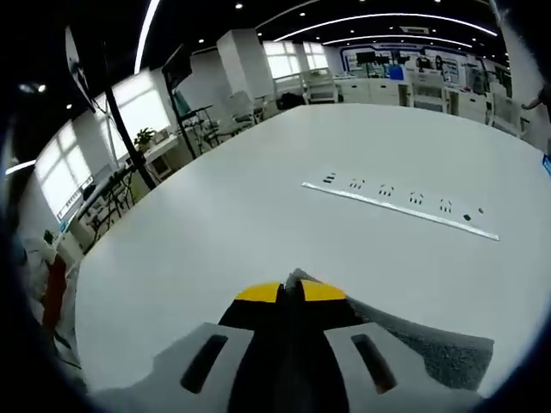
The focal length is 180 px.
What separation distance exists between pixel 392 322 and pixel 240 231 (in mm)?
192

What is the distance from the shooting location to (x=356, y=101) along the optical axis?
6.789 feet

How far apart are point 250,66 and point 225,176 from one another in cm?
428.5

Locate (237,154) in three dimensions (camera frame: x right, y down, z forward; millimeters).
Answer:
(-127, -125, 464)

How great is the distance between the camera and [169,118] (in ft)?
11.562

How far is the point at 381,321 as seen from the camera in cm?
9.9

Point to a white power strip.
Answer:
(400, 206)

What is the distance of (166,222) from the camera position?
0.288 metres

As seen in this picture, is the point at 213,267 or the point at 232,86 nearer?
the point at 213,267

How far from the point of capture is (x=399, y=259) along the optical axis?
0.135 m

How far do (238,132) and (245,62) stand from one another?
2.013 meters

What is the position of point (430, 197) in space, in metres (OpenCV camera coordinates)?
(0.183, -0.005, 0.176)

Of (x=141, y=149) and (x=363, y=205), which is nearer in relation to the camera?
(x=363, y=205)

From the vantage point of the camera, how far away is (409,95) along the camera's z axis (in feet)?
5.251

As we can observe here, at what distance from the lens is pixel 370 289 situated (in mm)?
124

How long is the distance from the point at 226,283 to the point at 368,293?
0.432 ft

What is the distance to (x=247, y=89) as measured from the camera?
3473 mm

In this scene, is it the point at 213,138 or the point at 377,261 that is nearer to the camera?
the point at 377,261
